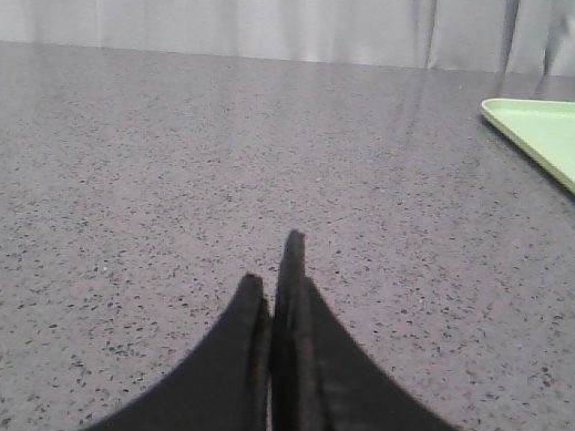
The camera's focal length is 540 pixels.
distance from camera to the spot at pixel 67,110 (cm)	47.9
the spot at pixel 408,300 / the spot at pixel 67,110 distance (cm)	36.0
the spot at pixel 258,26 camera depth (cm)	71.6
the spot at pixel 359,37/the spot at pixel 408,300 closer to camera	spot at pixel 408,300
